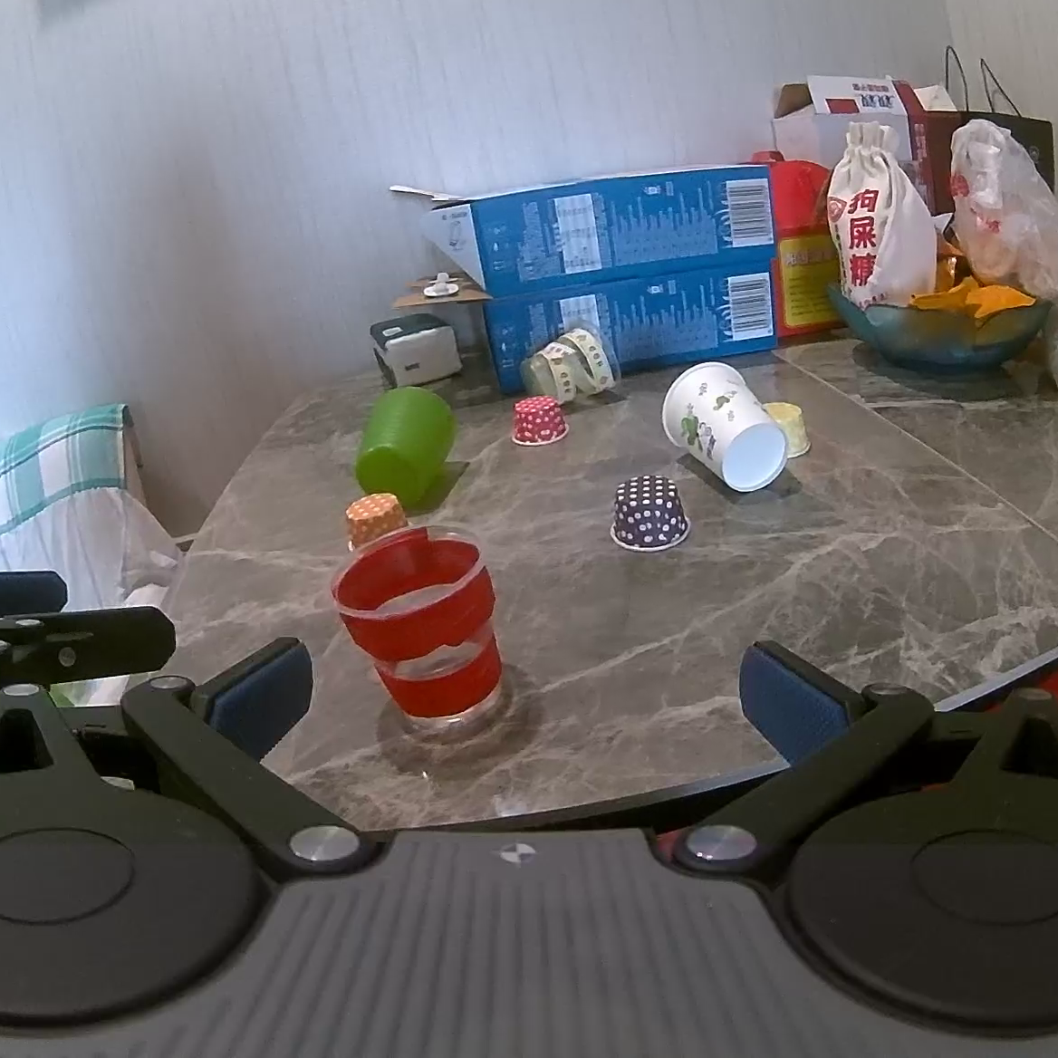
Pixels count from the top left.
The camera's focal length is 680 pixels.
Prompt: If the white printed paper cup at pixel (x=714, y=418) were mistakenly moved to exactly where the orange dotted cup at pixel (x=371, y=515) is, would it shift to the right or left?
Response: Left.

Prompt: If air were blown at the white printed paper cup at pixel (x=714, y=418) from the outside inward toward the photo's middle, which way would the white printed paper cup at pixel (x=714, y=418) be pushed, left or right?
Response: Left.

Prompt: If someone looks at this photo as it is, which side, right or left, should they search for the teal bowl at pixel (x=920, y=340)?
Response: Right.

